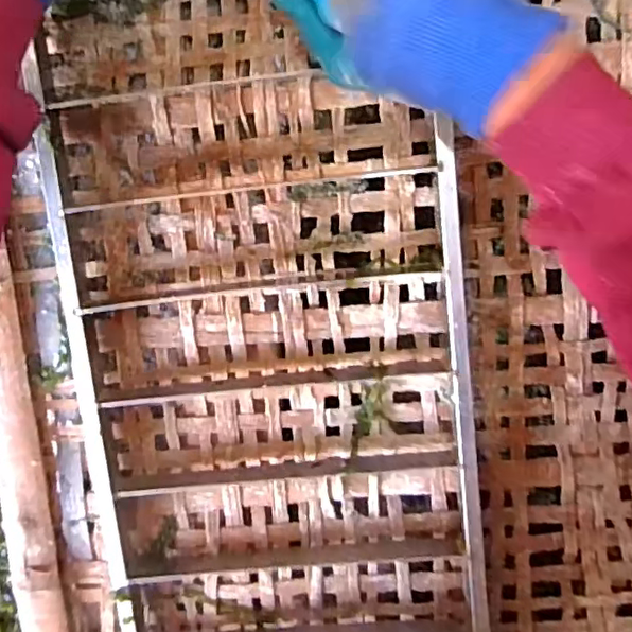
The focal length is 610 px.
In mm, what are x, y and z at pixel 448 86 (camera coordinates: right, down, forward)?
(61, -110, 279)

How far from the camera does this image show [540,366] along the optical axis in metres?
0.42

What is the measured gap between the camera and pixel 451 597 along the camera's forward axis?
467 mm

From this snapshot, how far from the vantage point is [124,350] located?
0.41 metres

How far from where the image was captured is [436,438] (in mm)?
431

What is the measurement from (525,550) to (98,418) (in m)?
0.30

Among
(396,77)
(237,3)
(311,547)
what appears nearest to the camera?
(396,77)

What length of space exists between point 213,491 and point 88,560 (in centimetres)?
10.8

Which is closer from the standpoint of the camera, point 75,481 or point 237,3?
point 237,3

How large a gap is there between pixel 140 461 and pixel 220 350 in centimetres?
9.9

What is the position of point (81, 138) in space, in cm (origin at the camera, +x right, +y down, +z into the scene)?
(-15.1, -11.5, 36.6)

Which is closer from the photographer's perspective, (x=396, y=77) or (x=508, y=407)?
(x=396, y=77)

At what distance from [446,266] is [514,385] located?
10.1 centimetres

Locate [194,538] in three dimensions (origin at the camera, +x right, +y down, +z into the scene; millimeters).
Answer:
(-88, 149, 449)

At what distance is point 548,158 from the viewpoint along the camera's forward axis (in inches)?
10.67

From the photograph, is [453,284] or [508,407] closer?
[453,284]

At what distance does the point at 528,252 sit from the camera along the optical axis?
394 millimetres

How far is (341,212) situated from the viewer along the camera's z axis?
39.0 centimetres

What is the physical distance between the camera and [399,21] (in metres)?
0.27

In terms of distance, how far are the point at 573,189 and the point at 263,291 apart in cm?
19.9

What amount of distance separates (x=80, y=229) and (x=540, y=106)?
0.926 feet

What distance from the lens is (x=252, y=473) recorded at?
0.44m

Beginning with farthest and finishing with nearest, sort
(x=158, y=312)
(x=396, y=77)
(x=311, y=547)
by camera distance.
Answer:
1. (x=311, y=547)
2. (x=158, y=312)
3. (x=396, y=77)
